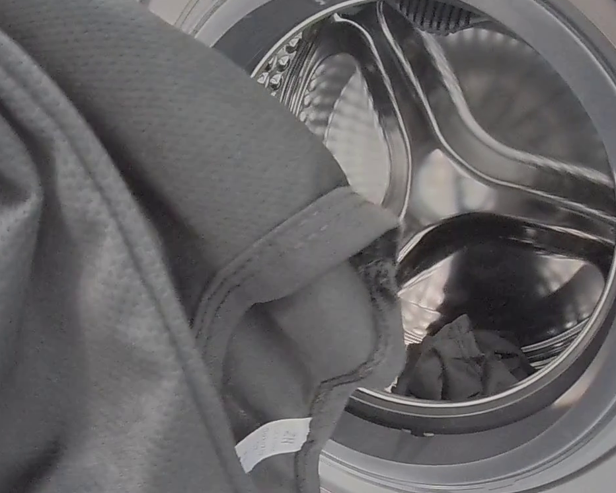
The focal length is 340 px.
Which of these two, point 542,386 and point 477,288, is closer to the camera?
point 542,386

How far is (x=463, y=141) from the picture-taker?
38.1 centimetres

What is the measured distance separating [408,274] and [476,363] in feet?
0.695

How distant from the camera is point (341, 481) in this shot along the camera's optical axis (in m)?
0.253

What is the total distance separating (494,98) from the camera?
36.4cm

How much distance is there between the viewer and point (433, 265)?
0.463 m

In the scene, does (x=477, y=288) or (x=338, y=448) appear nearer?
(x=338, y=448)

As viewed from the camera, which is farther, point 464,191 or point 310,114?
point 310,114

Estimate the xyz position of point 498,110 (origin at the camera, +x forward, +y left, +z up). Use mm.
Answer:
(364, -208, 155)

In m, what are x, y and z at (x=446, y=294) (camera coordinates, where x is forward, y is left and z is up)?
(0.473, -0.194, -0.059)

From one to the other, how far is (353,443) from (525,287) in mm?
308

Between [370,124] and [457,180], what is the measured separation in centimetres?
12.7

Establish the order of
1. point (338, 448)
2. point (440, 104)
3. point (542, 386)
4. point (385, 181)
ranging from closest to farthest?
point (542, 386) < point (338, 448) < point (440, 104) < point (385, 181)

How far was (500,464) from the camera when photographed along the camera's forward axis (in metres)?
0.158

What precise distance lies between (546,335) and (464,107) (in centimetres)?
29.1

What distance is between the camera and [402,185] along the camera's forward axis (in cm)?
43.6

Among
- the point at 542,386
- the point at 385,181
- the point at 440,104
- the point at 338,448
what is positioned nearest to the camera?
the point at 542,386

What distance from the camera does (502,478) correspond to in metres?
0.156

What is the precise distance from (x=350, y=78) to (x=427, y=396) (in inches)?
15.42

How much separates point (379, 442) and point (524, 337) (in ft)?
0.976

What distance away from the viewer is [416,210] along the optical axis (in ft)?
1.437

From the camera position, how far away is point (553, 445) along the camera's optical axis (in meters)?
0.138

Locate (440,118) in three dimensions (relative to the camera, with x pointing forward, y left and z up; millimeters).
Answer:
(387, -148, 147)
